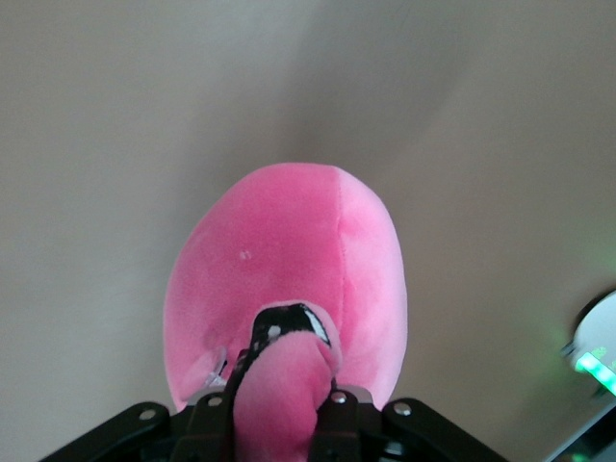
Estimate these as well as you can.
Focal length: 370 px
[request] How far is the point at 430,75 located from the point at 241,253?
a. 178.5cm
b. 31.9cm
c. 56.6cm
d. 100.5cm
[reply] b
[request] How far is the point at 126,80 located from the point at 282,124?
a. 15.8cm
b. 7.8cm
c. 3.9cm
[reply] a
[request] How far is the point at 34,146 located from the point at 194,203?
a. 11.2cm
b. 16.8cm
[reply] b
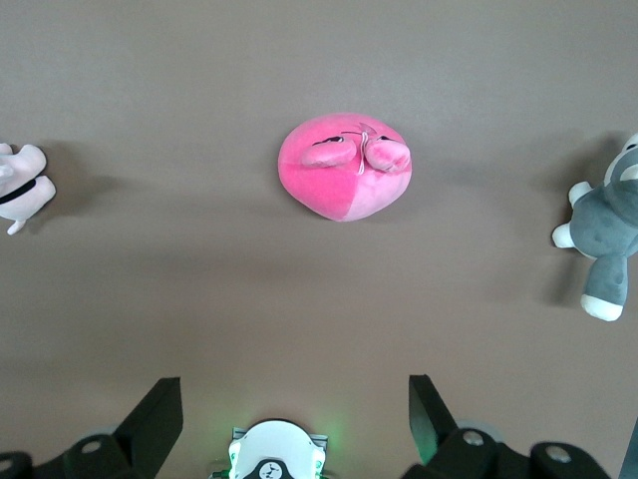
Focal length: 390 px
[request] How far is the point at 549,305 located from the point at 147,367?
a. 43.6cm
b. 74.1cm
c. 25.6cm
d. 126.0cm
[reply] b
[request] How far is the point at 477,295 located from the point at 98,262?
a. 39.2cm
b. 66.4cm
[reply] b
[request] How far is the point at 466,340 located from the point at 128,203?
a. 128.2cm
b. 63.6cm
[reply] b
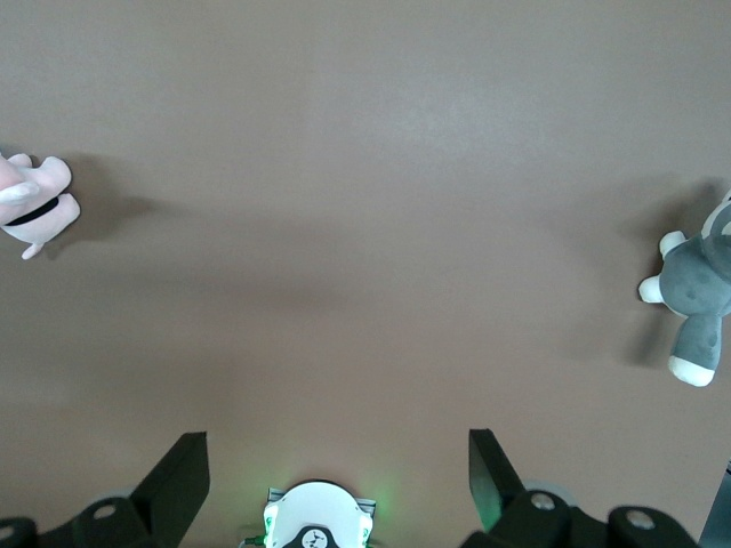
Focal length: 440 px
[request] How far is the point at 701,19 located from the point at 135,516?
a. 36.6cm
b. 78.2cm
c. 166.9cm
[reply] b
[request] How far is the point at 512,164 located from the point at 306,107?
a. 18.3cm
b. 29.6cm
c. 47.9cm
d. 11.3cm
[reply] b
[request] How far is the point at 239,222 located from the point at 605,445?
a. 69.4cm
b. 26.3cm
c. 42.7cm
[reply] a
